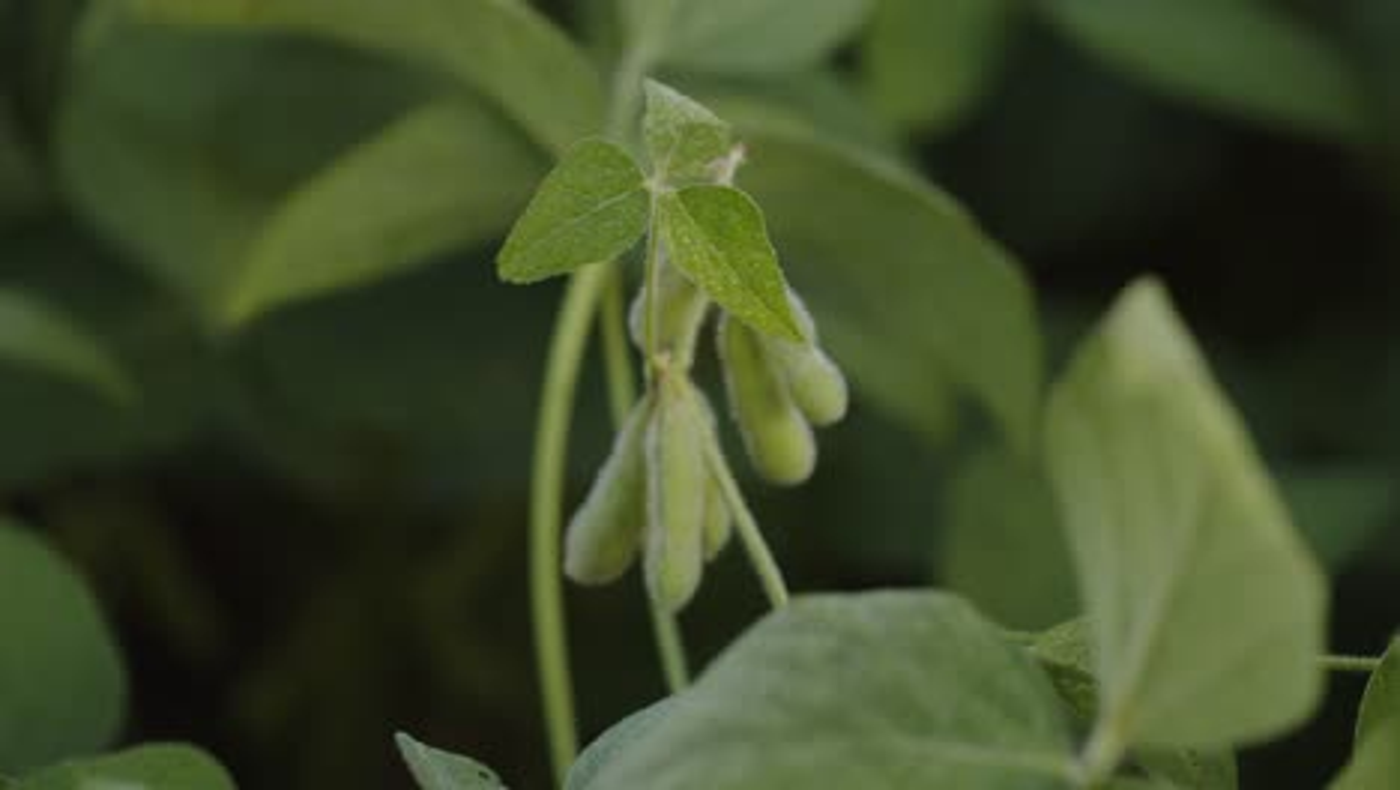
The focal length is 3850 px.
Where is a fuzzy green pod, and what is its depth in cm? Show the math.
Location: (674, 495)
Edge pixels: (674, 608), (677, 375)
Apparent span = sqrt((677 - 674)^2 + (608 - 375)^2) = 233 px
Real span: about 4.1 cm
Depth = focal length * real span / apparent span = 3850 * 4.1 / 233 = 67.7 cm
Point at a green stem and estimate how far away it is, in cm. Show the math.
Location: (746, 528)
Edge pixels: (710, 435), (782, 605)
Apparent span = sqrt((782 - 710)^2 + (605 - 435)^2) = 185 px
Real span: about 3.1 cm
Depth = focal length * real span / apparent span = 3850 * 3.1 / 185 = 64.5 cm
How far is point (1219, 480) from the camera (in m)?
0.51
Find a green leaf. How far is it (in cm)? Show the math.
Location: (1180, 546)
Edge pixels: (1120, 300), (1233, 743)
Apparent span = sqrt((1233 - 1120)^2 + (743 - 300)^2) = 457 px
Real span: about 6.2 cm
Depth = focal length * real span / apparent span = 3850 * 6.2 / 457 = 52.2 cm
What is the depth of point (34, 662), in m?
0.77
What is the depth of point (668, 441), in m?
0.67
